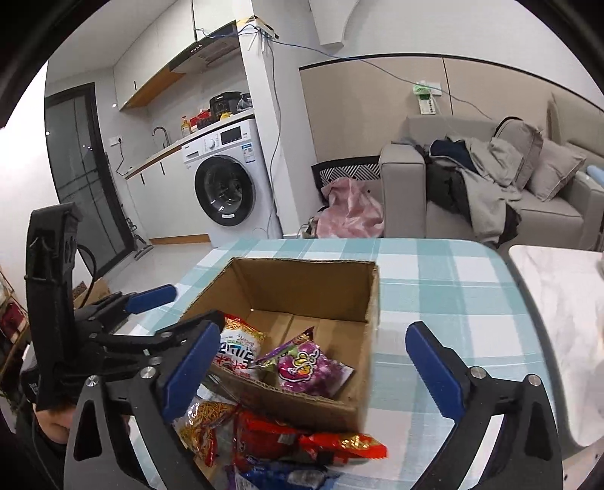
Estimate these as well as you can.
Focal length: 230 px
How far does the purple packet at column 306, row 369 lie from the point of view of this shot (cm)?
19.8 cm

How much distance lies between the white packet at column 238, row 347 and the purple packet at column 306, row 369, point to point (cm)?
7.7 cm

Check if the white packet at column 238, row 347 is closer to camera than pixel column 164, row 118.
Yes

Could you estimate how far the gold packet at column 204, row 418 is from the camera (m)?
0.169 m

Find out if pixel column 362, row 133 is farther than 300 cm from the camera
No

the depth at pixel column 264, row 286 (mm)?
307 mm

